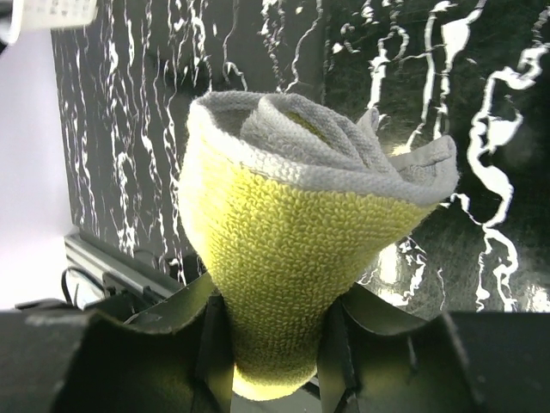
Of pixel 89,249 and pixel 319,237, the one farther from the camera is pixel 89,249.
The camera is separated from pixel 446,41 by 20 cm.
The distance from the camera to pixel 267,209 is 7 cm.
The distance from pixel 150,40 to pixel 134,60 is 5 cm.
